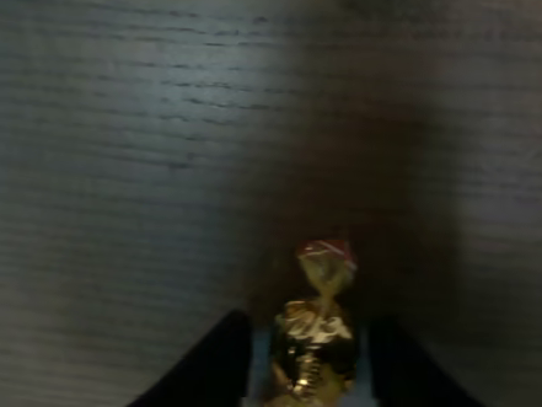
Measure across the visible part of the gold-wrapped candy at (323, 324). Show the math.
Physical size ≈ 1.9 cm
Edge pixels: (275, 320), (352, 327)
Size in the image = √((352 − 275)² + (327 − 320)²) = 77 px
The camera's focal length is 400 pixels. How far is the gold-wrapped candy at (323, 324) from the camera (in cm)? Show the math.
Distance = focal length × physical size ÷ size in the image = 400 × 1.9 ÷ 77 = 9.9 cm
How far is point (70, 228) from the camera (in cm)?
10.6
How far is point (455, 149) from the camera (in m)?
0.093
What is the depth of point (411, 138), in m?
0.093
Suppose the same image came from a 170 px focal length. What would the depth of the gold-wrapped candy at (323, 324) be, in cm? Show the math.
Distance = focal length × physical size ÷ size in the image = 170 × 1.9 ÷ 77 = 4.2 cm
